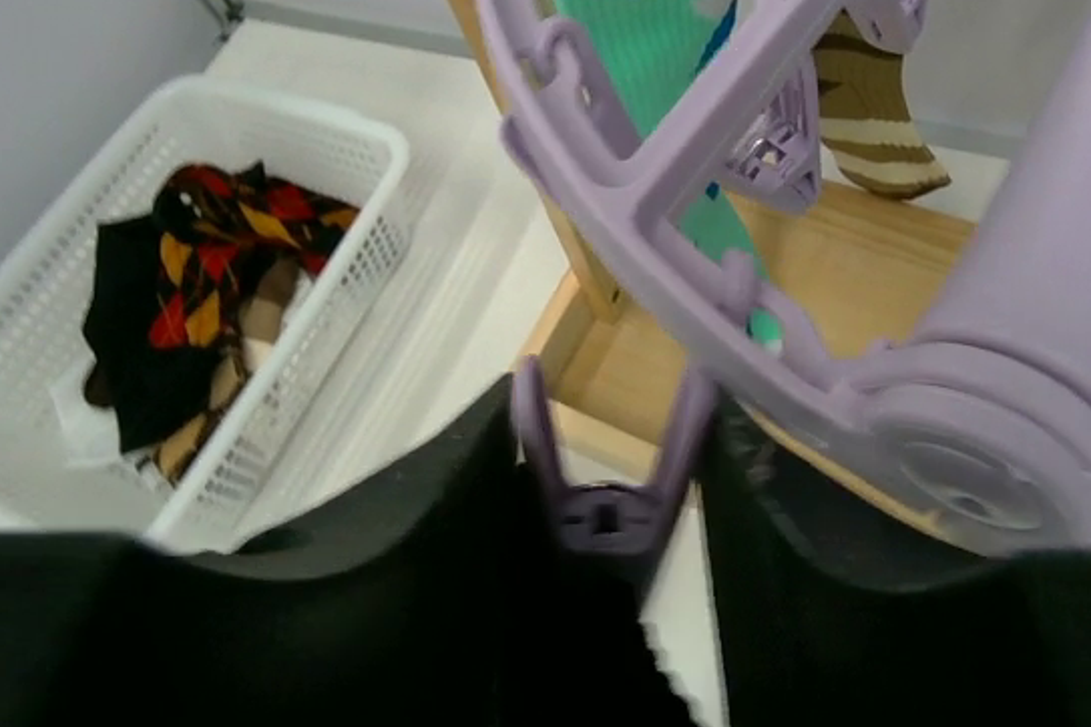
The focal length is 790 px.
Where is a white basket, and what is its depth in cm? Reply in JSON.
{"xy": [346, 155], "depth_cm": 61.7}
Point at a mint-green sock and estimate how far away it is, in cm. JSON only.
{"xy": [653, 3], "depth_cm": 25.7}
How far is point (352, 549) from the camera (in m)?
0.071
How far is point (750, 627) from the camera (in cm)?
8.7
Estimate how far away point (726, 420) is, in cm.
12.0
